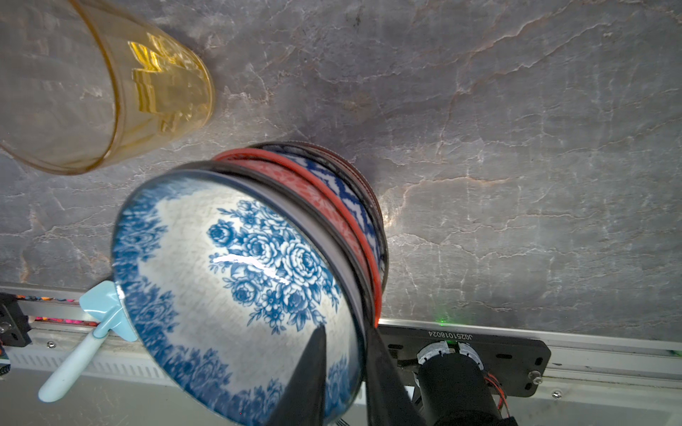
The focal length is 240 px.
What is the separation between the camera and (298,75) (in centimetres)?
17.8

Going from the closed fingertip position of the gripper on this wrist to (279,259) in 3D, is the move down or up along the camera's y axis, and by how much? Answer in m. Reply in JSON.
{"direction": "up", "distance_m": 0.021}

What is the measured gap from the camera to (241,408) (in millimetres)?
120

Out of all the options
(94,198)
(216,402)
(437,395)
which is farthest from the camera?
(94,198)

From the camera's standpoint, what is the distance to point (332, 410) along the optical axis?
3.82 inches

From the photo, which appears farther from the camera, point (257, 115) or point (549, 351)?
point (549, 351)

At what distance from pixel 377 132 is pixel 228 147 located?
124 mm

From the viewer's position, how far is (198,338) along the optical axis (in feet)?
0.424

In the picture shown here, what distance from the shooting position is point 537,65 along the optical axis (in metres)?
0.165

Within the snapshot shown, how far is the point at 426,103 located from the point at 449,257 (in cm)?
12.8

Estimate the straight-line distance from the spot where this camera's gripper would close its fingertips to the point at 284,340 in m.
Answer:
0.061

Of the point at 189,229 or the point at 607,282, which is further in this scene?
the point at 607,282

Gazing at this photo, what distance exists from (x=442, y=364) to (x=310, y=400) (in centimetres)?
21.7

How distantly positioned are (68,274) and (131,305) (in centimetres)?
25.6

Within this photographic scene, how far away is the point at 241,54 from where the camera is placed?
0.177m

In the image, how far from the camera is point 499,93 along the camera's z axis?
0.565 ft

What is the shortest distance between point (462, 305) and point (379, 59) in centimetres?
22.0

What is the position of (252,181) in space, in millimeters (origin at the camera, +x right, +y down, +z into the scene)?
(-32, -8, 83)

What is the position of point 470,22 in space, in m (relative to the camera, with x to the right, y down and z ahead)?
(0.083, -0.114, 0.159)

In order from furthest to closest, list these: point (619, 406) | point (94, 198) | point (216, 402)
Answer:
1. point (619, 406)
2. point (94, 198)
3. point (216, 402)

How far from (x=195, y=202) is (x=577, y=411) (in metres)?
0.430

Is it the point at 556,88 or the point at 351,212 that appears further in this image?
the point at 556,88

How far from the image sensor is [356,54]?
171 mm

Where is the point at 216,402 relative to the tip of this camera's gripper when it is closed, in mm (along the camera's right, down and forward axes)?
(-64, 42, 26)

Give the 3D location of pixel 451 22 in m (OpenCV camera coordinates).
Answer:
(0.071, -0.115, 0.160)

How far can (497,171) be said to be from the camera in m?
0.190

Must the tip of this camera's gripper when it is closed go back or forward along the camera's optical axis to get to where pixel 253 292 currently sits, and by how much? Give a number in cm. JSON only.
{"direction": "forward", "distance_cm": 5.1}
